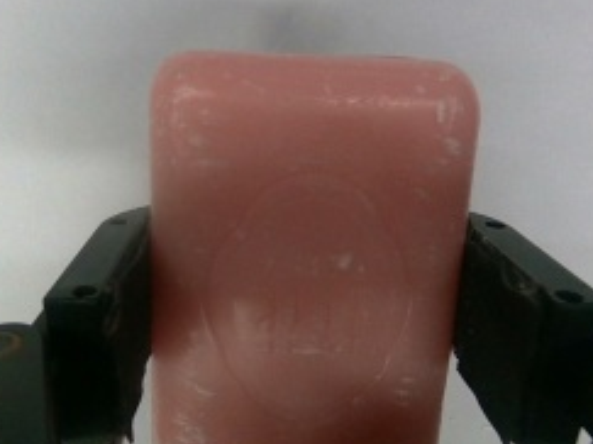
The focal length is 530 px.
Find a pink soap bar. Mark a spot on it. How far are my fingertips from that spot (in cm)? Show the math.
Where the fingertips would meet: at (287, 255), depth ≈ 11.2 cm
Pink soap bar: at (313, 147), depth ≈ 7.2 cm
Ahead = object depth − fingertip depth = 7.2 − 11.2 = -4.0 cm
Right of the fingertips ≈ 0.0 cm
Down from the fingertips ≈ -1.7 cm
Distance = √(ahead² + right² + down²) = √((-4.0)² + 0.0² + (-1.7)²) = 4.3 cm
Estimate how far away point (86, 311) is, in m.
0.067
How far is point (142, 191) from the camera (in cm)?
14.9
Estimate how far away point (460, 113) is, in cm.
7.4
